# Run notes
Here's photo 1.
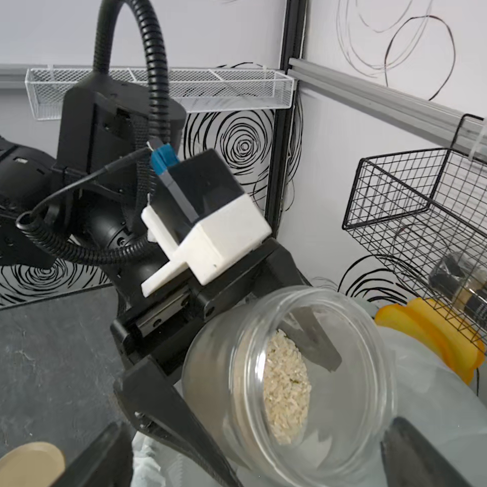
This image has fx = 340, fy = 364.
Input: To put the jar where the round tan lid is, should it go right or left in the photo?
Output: Left
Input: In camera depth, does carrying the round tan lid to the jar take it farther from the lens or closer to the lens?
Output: Closer
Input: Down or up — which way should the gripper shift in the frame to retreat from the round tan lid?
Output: Up
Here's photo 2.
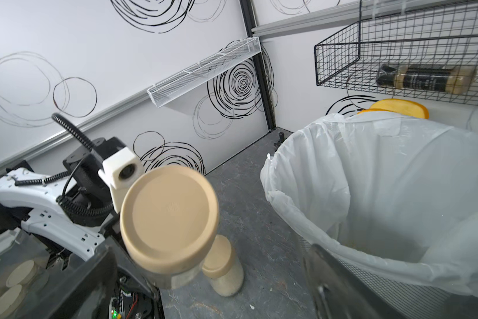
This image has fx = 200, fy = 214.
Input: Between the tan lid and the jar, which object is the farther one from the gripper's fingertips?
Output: The jar
